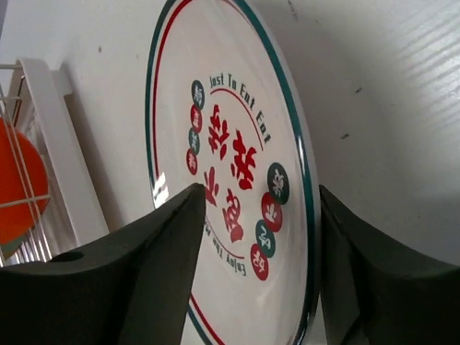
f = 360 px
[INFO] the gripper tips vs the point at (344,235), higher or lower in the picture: higher
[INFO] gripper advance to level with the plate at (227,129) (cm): 4
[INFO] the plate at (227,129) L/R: left
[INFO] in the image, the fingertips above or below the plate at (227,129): below
